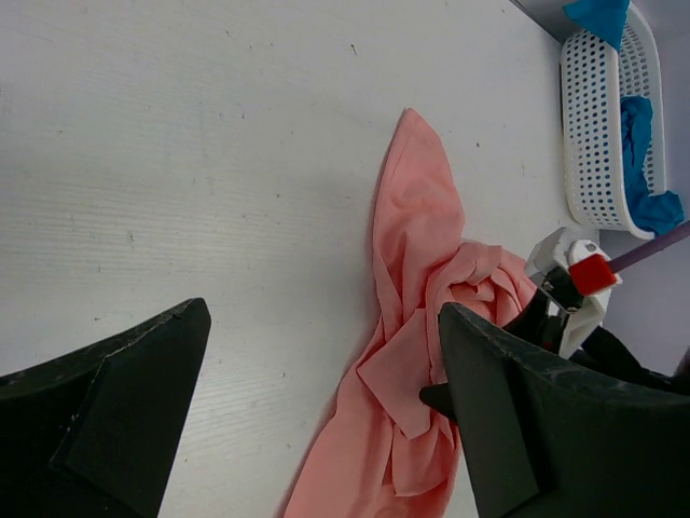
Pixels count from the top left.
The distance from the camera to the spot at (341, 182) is 36.9cm.
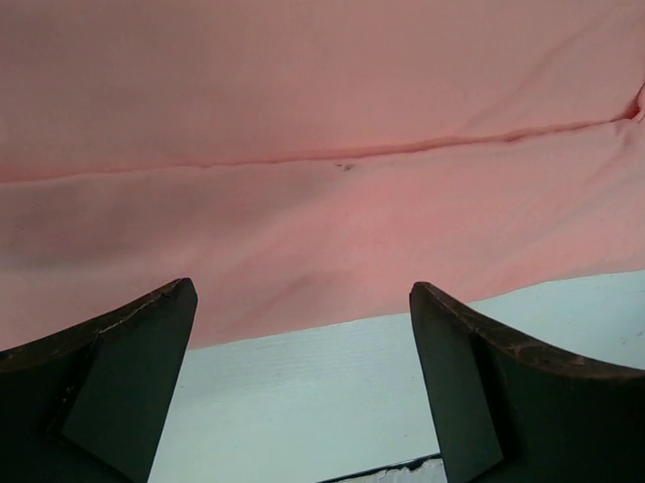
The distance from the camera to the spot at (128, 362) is 10.0cm.
